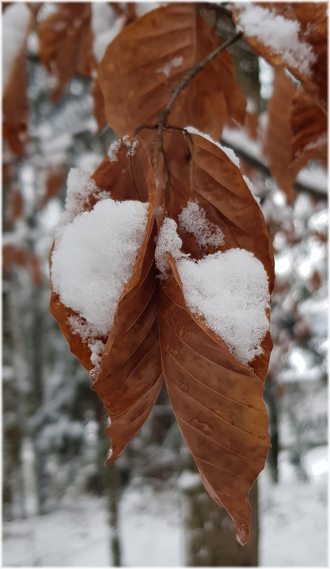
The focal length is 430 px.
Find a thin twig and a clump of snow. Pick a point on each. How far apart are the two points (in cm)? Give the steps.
Thin twig: pixel (177, 92), depth ≈ 10.1 cm
Clump of snow: pixel (222, 292), depth ≈ 8.5 cm
Difference in the image plane ≈ 4.7 cm
Depth difference = 10.1 − 8.5 = 1.6 cm
Distance = √(difference in the image plane² + depth difference²) = √(4.7² + 1.6²) = 5.0 cm
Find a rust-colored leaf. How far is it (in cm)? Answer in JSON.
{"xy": [202, 352], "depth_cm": 8.1}
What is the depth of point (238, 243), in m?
0.091
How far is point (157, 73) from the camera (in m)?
0.139
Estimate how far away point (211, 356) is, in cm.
8.0
